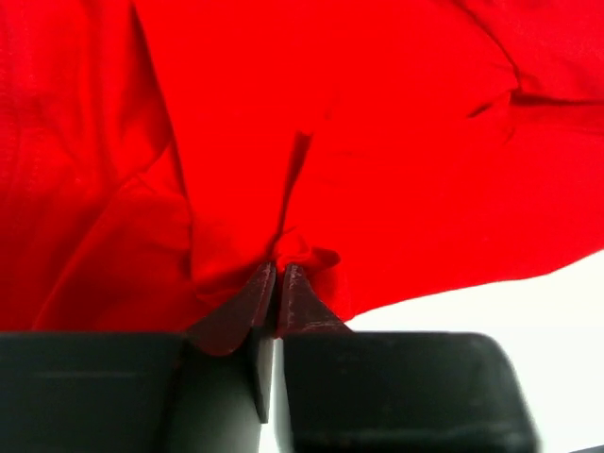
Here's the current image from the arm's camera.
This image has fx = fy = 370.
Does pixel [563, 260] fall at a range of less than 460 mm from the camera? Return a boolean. true
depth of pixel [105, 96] 132 mm
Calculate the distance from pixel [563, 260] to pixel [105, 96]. 266 mm
